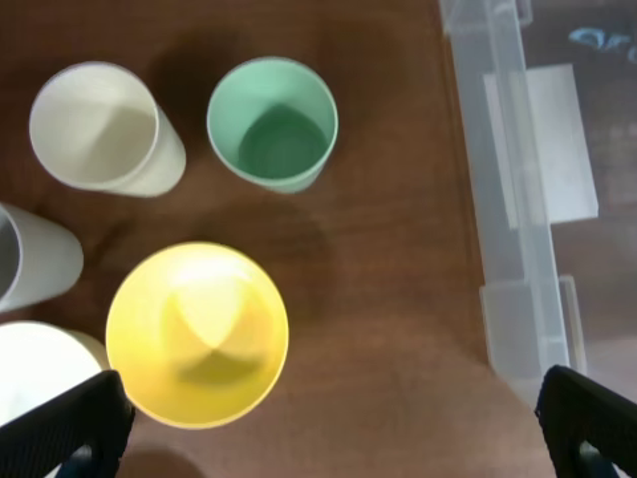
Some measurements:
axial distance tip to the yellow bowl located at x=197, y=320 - 195 mm.
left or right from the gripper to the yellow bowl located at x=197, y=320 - Left.
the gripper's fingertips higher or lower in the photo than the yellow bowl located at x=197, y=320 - Lower.
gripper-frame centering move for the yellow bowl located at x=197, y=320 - Left: 107 mm / down: 126 mm.
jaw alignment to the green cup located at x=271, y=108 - Left: 49 mm / up: 20 mm.
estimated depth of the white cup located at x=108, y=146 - 318 mm.
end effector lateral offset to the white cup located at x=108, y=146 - Left: 171 mm.
